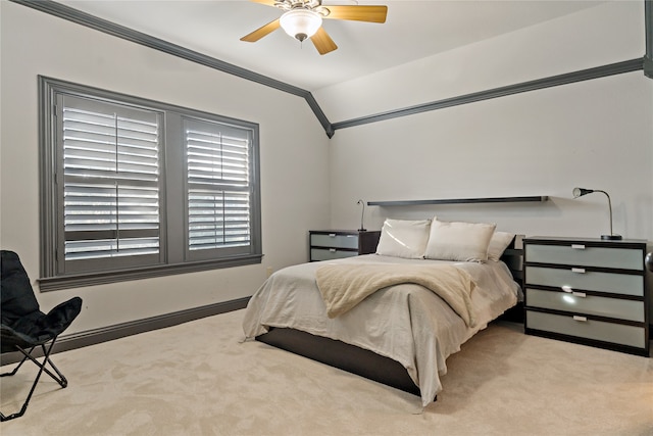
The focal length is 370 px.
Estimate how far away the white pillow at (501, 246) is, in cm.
354.7
